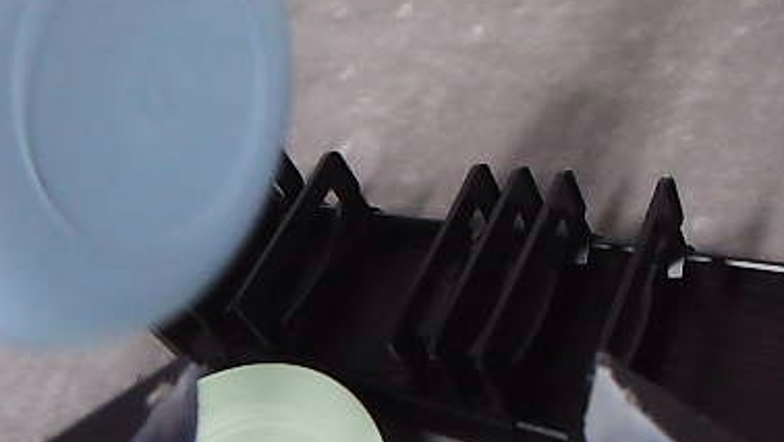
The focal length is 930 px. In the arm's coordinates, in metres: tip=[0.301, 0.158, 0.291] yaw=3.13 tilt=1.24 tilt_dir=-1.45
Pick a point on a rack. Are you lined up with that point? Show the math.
Rack: pixel (590, 308)
Spot straight below the gripper: below the picture
Offset right in the picture ≈ 0.005 m
Offset up in the picture ≈ 0.218 m
Picture right, in the arm's axes = (cos(yaw), sin(yaw)) = (cos(3.13), sin(3.13)) = (-1.000, 0.012)
Picture up, in the arm's axes = (-sin(yaw), cos(yaw)) = (-0.012, -1.000)
Move = offset right × picture right + offset up × picture up = 0.005 × (-1.000, 0.012) + 0.218 × (-0.012, -1.000) = (-0.008, -0.218) m
Goal = tip + move = (0.301, 0.158) + (-0.008, -0.218) = (0.293, -0.060) m
Distance to move = √((-0.008)² + (-0.218)²) = 0.218 m
Lined up (within 0.02 m)? 0.218 ≥ 0.02, so no
